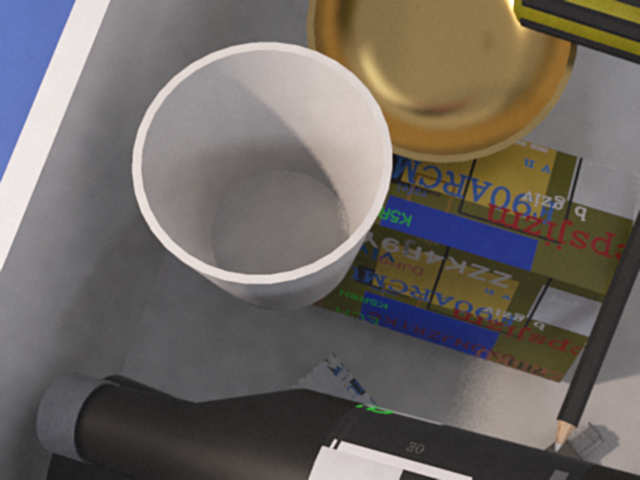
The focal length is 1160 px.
the spot at pixel (296,10) depth value (metres)	0.63
the cup seen at (264,171) observed depth (metres)	0.49
viewer distance to the spot at pixel (250,319) (metres)	0.59
the spot at pixel (514,472) camera range (metres)	0.33
the spot at pixel (377,54) depth (from camera) (metres)	0.52
depth to the spot at pixel (296,373) (metres)	0.58
